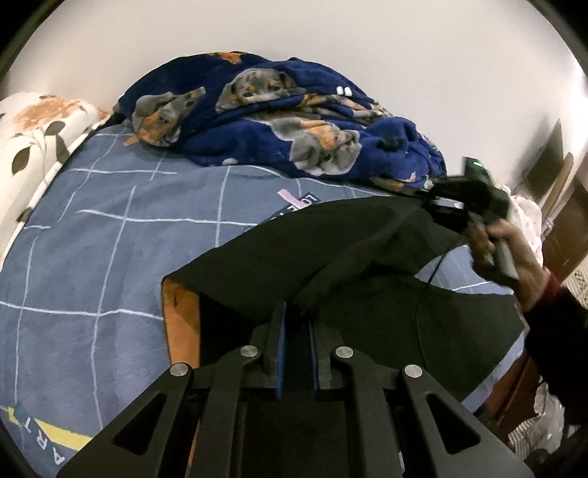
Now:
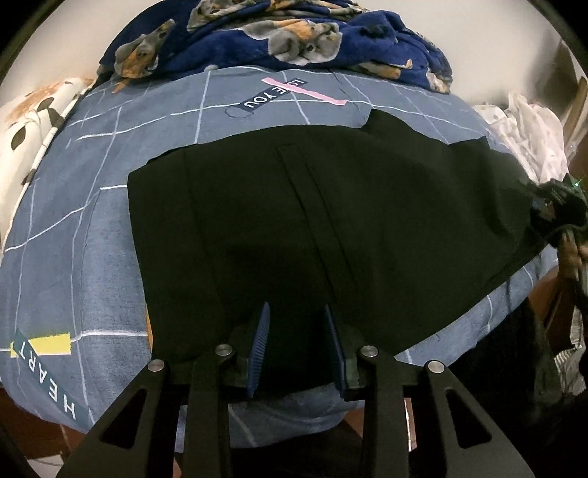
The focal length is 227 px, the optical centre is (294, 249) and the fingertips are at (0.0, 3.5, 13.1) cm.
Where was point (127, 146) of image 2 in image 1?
[139, 252]
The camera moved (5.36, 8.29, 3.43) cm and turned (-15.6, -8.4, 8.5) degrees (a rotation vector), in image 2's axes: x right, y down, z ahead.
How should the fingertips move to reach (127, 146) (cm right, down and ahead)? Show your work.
Match in image 1: (139, 252)
Lens distortion: too large to triangulate
Estimated depth ≈ 18.6 cm
Right of the camera ≈ -19.1 cm
Down from the camera ≈ -11.8 cm
From the fingertips = (right, down, depth) − fingertips = (-19.1, -11.8, 18.6) − (0.0, 3.5, 13.1) = (-19.1, -15.3, 5.5) cm
Between the fingers? no
